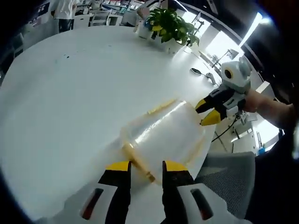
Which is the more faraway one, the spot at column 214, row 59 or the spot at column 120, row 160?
spot at column 214, row 59
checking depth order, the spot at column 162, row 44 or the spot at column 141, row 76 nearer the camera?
spot at column 141, row 76
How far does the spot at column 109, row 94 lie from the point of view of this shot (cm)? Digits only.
23.6
